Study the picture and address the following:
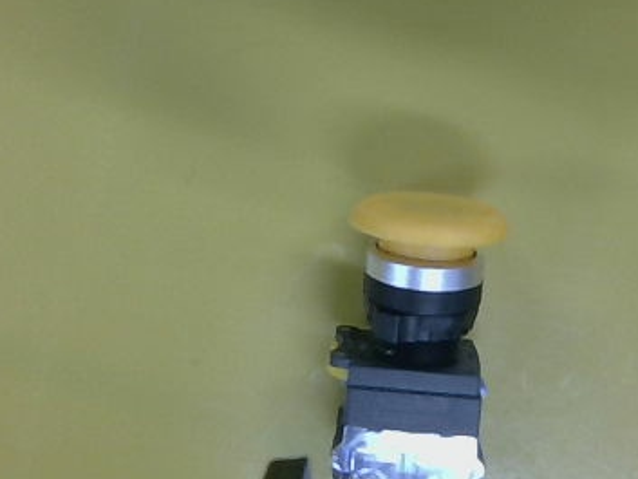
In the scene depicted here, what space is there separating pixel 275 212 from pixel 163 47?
0.05 meters

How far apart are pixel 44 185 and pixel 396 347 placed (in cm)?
10.6

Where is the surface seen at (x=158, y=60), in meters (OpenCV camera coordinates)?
(-0.042, -0.047, 0.224)

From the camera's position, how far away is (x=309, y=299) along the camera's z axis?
233 millimetres

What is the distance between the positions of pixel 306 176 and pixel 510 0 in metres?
0.07

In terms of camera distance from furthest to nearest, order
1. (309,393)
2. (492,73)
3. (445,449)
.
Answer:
(309,393) → (492,73) → (445,449)

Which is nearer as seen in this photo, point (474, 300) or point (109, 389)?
point (474, 300)

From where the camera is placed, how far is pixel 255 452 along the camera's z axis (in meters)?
0.24

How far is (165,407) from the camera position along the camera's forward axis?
0.24 m

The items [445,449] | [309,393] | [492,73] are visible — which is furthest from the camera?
[309,393]

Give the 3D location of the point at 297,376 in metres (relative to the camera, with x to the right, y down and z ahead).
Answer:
(-0.006, 0.038, 0.237)

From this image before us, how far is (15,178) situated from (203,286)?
0.186 ft

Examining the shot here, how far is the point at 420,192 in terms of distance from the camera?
21.0 centimetres

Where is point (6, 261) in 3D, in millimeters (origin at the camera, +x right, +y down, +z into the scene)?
(-83, 5, 237)

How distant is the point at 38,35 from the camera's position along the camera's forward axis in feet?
0.74

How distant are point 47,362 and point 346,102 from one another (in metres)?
0.11

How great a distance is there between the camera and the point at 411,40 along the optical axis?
8.59 inches

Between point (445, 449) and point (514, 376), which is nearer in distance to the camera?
point (445, 449)

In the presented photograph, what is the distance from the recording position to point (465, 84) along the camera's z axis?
21.9 centimetres

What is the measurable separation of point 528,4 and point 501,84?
22 millimetres

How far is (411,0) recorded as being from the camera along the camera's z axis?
0.709 feet

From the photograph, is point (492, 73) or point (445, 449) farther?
point (492, 73)

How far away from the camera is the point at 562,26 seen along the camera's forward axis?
0.701 feet
